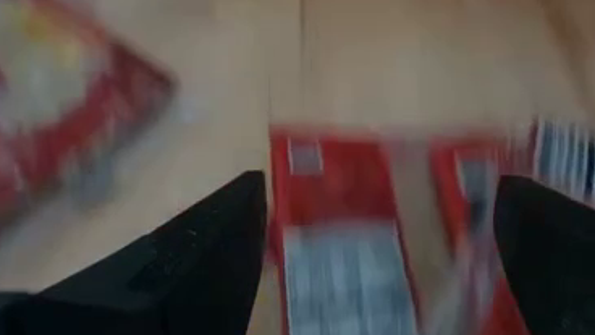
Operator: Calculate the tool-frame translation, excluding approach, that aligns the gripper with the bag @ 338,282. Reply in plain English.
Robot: You'd move 1.1cm left and 4.8cm down.
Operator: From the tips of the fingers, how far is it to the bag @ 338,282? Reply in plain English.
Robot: I'd put it at 5.9cm.
